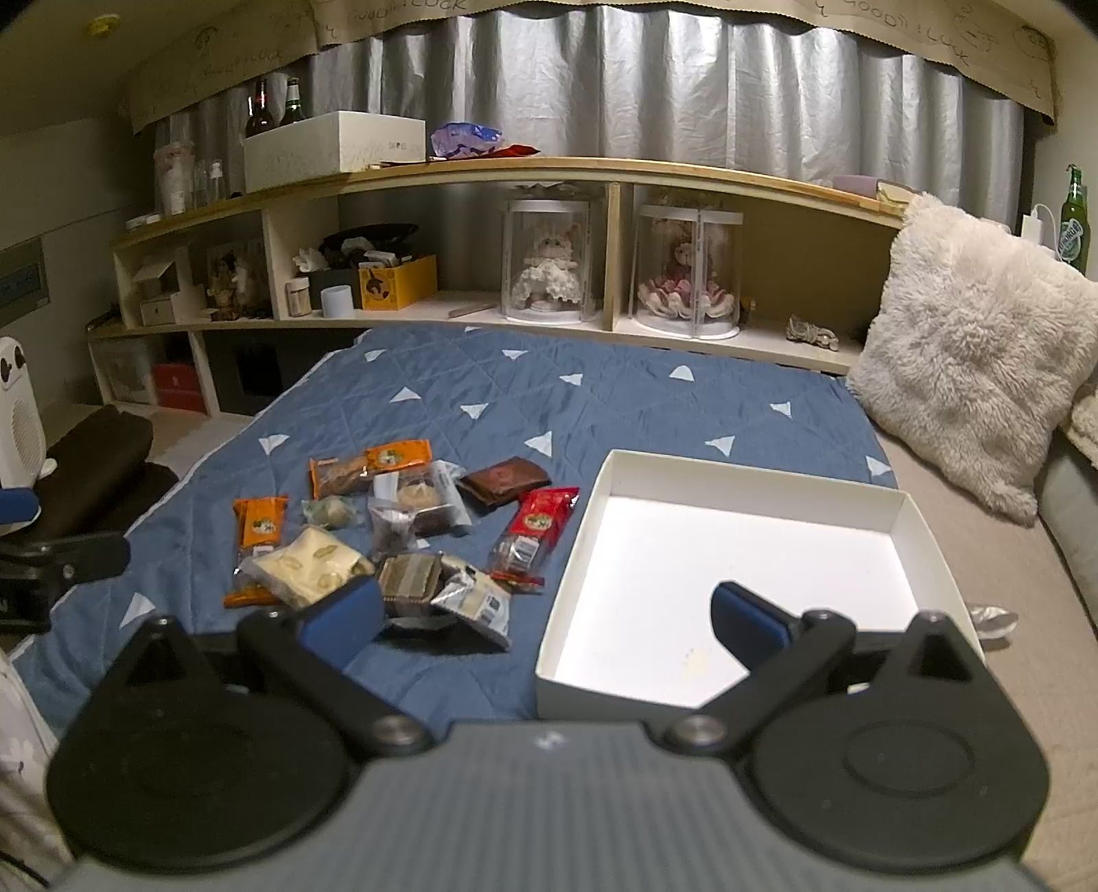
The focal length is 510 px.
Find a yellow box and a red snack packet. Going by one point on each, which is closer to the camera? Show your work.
Yellow box: pixel (383, 286), depth ≈ 93.5 cm
Red snack packet: pixel (523, 546), depth ≈ 41.0 cm
Compare the depths: 41.0 < 93.5
Closer: red snack packet
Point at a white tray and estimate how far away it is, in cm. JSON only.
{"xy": [631, 646], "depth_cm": 35.3}
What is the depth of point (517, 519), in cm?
44.3
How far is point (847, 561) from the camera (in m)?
0.417
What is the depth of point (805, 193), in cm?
61.1
